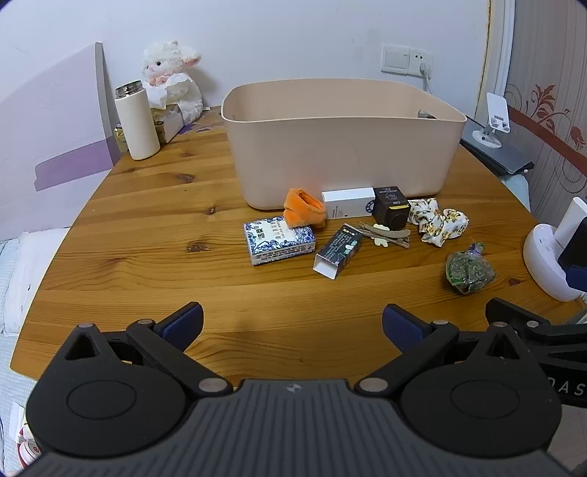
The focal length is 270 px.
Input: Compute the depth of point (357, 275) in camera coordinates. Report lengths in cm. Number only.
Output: 25.8
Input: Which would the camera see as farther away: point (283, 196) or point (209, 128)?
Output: point (209, 128)
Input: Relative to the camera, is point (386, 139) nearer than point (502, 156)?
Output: yep
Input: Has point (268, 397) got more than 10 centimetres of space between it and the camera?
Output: nope
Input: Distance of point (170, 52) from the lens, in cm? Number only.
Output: 49.0
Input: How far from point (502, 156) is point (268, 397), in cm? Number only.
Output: 80.5
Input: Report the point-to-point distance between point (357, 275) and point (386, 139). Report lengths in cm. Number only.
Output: 14.2
